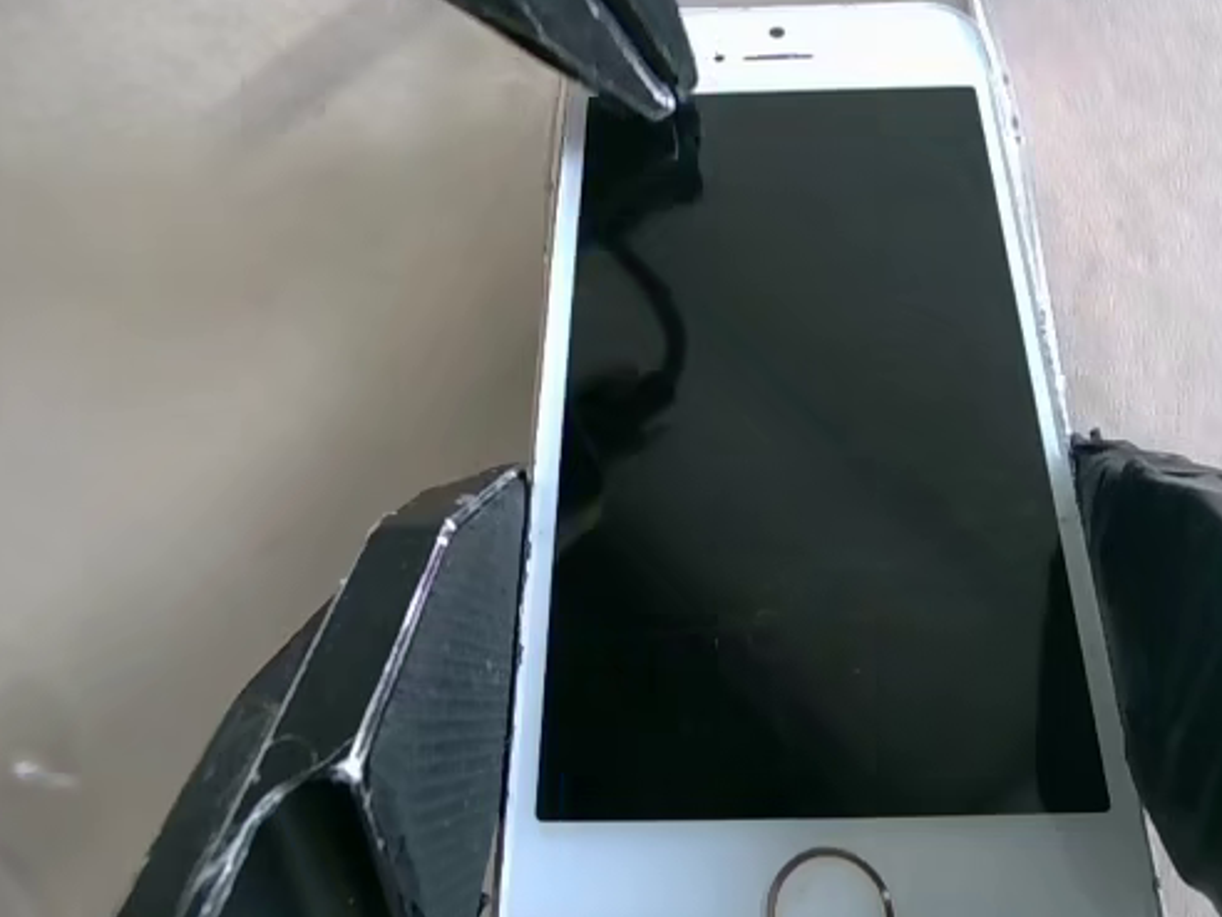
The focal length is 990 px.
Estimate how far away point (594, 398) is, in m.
0.107
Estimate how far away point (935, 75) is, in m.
0.129
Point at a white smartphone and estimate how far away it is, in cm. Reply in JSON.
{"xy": [820, 764], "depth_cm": 8.7}
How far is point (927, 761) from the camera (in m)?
0.087
